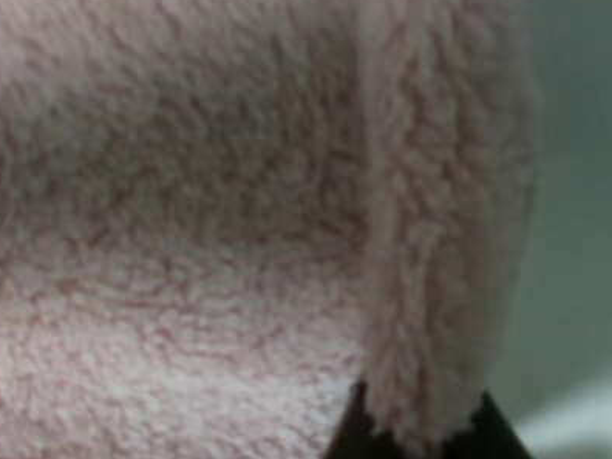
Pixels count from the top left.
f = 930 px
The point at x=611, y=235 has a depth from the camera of 11.4 cm.
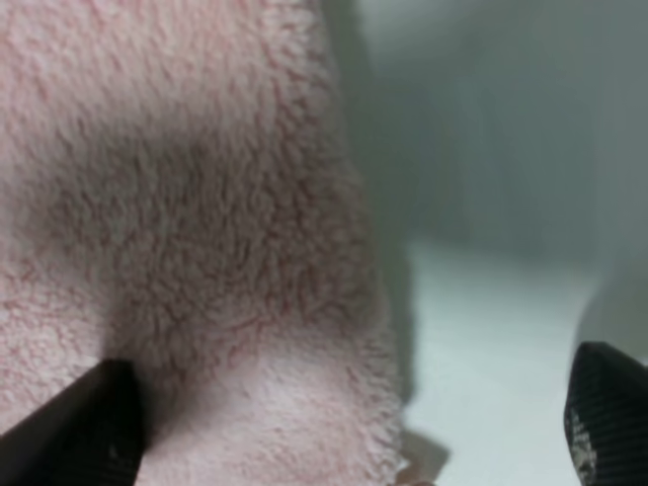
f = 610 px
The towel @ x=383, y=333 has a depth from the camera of 10.6 cm.
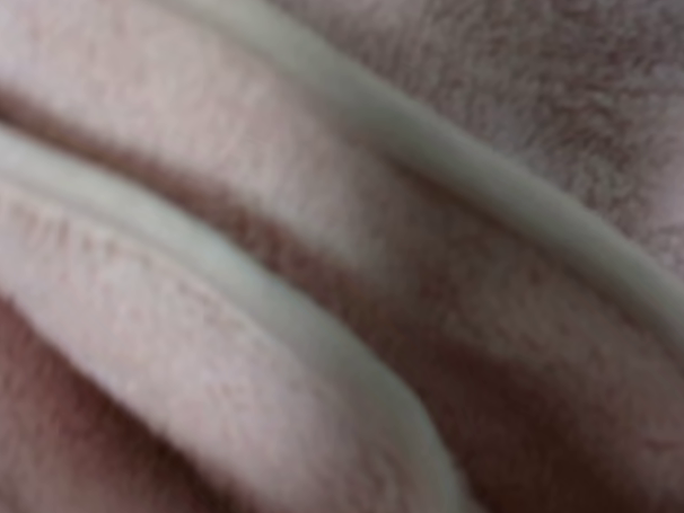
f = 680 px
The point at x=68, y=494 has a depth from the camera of 8.8 cm.
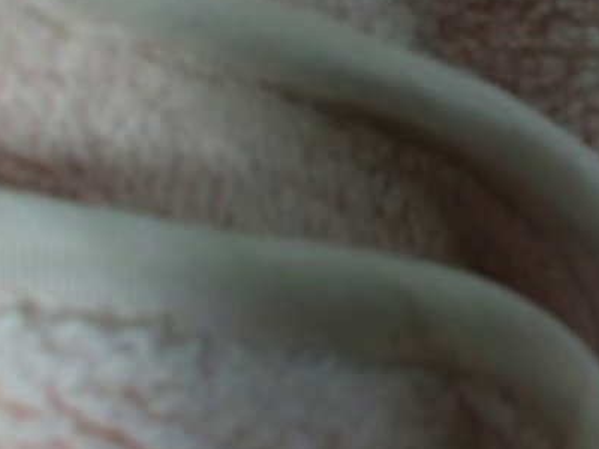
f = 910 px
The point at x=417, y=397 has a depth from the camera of 11.6 cm.
